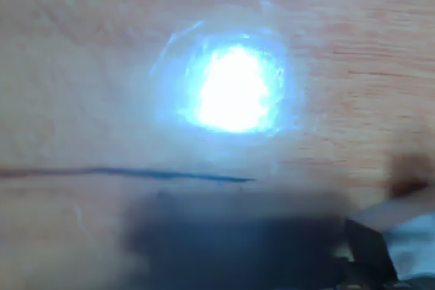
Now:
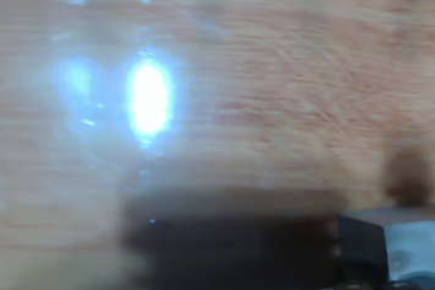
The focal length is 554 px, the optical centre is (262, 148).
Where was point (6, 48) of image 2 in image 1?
[430, 9]
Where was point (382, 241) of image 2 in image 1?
moved
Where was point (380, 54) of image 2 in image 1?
out of view
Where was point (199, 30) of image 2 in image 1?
out of view
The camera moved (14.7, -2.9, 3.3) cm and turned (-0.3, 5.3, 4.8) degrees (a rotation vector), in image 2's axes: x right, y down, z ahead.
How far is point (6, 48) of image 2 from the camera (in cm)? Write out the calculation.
In image 1: (430, 9)
Lens distortion: small
Corrected for the turn = (430, 9) rotated by (0.3, -5.3, -4.8) degrees = (364, -2)
Parallax in x = 364 − 6 = 358 px
Pixels from centre = 364 − 262 = 102 px
Depth = (focal length × move right − pixels from centre × move ahead) / parallax = (554 × 14.7 − 102 × 3.3) / 358 = (8143.8 − 336.6) / 358 = 7807.2 / 358 = 21.8 cm
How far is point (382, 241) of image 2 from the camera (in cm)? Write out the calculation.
In image 1: it moved, so can't triangulate
Depth ≈ 17.5 cm
